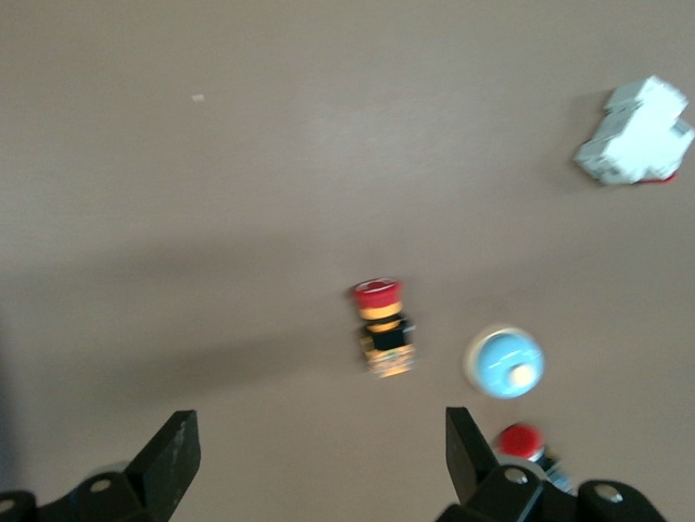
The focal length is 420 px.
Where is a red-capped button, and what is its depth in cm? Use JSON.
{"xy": [380, 293], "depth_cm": 33.4}
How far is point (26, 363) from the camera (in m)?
0.328
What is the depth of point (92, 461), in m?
0.348
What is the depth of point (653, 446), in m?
0.441
